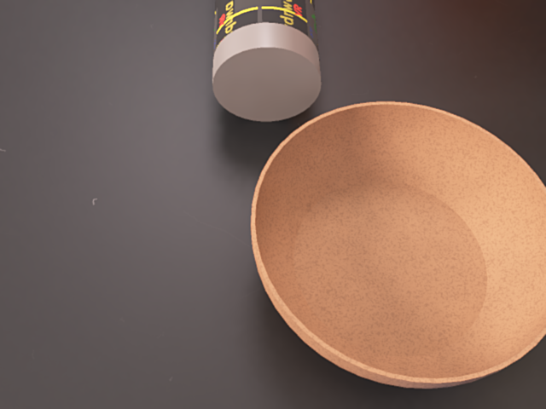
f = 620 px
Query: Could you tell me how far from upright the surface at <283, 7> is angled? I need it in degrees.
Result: approximately 74 degrees
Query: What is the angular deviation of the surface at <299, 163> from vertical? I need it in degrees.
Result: approximately 27 degrees
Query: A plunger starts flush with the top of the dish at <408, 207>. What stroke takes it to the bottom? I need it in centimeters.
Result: approximately 3 centimetres
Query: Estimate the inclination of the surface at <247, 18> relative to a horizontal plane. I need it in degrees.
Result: approximately 23 degrees
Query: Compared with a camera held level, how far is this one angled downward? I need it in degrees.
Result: approximately 58 degrees
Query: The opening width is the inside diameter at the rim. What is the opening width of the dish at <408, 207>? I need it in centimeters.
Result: approximately 12 centimetres
